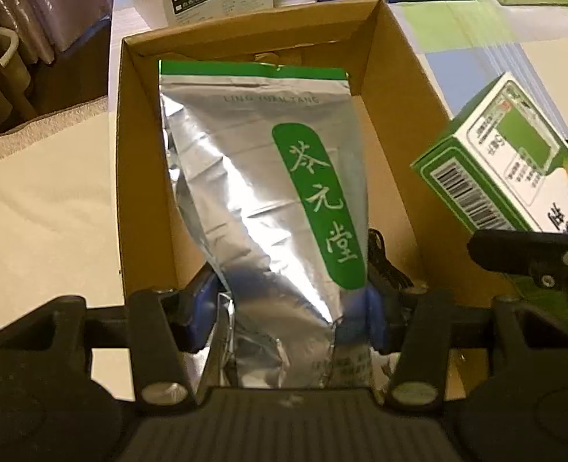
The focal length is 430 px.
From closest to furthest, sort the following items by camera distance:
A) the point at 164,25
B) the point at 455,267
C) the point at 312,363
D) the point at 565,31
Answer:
1. the point at 312,363
2. the point at 455,267
3. the point at 164,25
4. the point at 565,31

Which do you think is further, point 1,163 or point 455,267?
point 1,163

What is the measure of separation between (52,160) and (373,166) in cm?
59.6

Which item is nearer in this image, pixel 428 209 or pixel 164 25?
pixel 428 209

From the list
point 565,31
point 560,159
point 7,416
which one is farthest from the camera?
point 565,31

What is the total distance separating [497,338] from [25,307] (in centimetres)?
70.5

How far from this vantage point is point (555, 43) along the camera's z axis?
1.451 ft

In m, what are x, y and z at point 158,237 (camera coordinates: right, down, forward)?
(-0.091, 0.006, 0.302)

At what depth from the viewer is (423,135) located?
0.958 ft

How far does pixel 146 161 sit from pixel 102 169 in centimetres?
43.2

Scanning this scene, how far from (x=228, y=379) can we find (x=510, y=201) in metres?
0.110

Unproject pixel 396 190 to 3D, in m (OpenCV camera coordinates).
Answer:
(0.100, -0.035, 0.371)

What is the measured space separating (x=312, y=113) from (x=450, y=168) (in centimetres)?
5.3

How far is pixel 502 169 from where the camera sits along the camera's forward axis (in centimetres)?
13.6

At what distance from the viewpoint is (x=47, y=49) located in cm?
130.2

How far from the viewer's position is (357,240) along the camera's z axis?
0.130 metres

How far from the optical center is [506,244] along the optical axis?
137 mm

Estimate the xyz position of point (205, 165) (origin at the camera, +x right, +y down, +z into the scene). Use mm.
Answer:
(-24, -20, 129)

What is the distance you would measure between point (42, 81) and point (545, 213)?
5.386 feet

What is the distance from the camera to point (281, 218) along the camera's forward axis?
4.92 inches

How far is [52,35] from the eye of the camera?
128.4 cm

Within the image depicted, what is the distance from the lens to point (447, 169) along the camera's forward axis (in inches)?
5.66

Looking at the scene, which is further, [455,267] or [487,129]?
[455,267]
